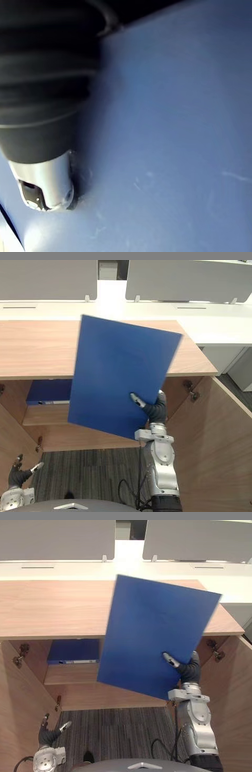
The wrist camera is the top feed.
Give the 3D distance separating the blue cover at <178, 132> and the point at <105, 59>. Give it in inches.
around 1.6 in
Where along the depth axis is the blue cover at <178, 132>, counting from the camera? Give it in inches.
around 2.3 in
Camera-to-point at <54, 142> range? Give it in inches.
around 2.7 in
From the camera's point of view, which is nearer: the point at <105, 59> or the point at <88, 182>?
the point at <105, 59>
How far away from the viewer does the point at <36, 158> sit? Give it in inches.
around 2.6 in
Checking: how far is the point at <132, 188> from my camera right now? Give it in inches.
around 2.8 in
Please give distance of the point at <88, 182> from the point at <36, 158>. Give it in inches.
around 1.3 in
